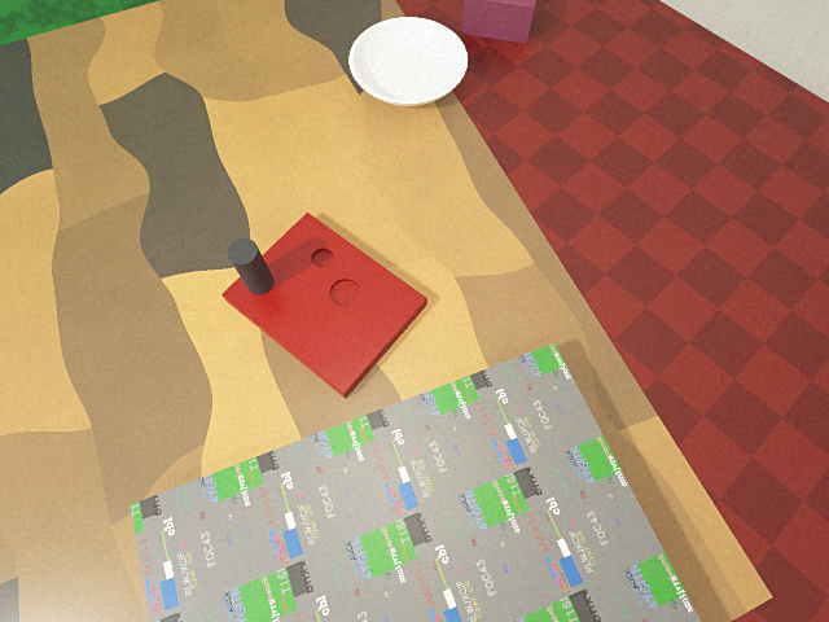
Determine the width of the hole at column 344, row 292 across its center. 1.8 cm
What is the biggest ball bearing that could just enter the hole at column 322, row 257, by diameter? 1.4 cm
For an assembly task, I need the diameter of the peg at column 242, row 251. 1.6 cm
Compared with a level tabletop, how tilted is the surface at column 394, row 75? 0°
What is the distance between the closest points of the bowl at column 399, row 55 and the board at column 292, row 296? 10.0 cm
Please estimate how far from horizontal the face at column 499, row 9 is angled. 90°
